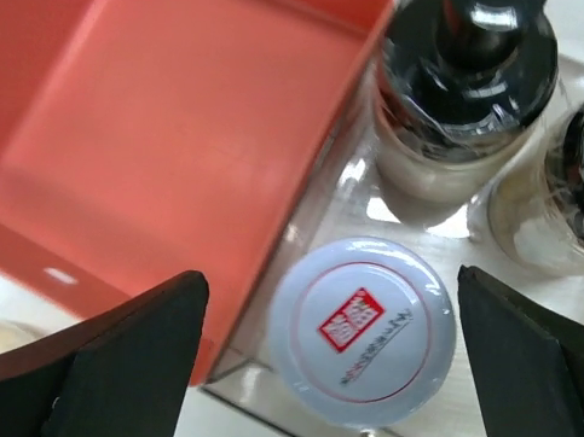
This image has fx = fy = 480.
What gripper opening do I need for the short white-lidded jar at (360, 328)?
Answer:
About 0.060 m.
